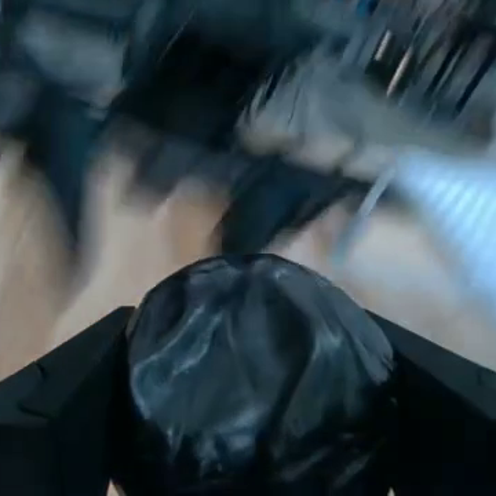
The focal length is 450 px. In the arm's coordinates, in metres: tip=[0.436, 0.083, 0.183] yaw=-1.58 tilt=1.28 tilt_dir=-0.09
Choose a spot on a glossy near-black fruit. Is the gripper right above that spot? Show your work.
Glossy near-black fruit: at (256, 361)
Spot straight below the gripper: (245, 327)
Offset right in the picture ~ -0.007 m (measured parallel to the ground, though from here the point appears right of the landing spot)
Offset up in the picture ~ -0.026 m
Picture right, in the arm's axes = (cos(yaw), sin(yaw)) = (cos(-1.58), sin(-1.58)) = (-0.009, -1.000)
Picture up, in the arm's axes = (-sin(yaw), cos(yaw)) = (1.000, -0.009)
Move = offset right * picture right + offset up * picture up = -0.007 * (-0.009, -1.000) + (-0.026) * (1.000, -0.009) = (-0.026, 0.007) m
New position = tip + move = (0.436, 0.083) + (-0.026, 0.007) = (0.410, 0.090) m
Distance to move = sqrt((-0.026)**2 + 0.007**2) = 0.027 m
Lined up (within 0.02 m)? 0.027 >= 0.02, so no
